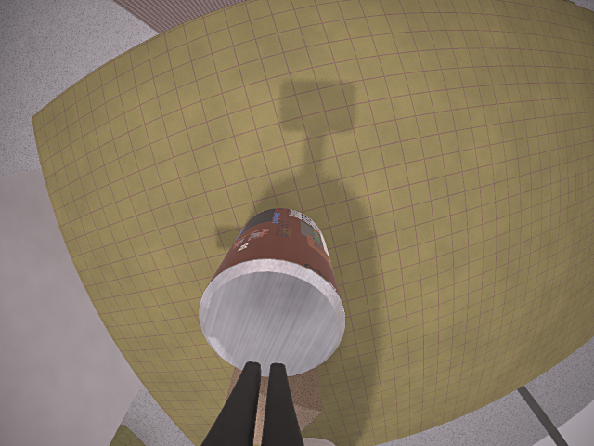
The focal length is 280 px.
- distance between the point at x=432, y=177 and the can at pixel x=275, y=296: 17.2 cm
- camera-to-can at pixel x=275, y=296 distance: 12.3 cm
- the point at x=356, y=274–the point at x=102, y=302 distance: 27.4 cm
